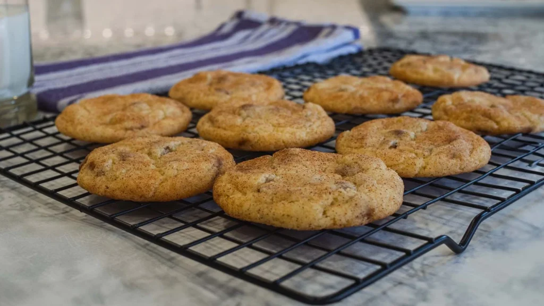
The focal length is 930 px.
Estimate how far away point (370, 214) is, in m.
0.42
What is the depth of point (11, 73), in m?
0.54
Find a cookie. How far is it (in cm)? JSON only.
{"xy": [309, 189], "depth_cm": 42.6}
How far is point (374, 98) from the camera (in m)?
0.56
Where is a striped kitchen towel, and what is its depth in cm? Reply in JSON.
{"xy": [193, 57], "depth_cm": 68.4}
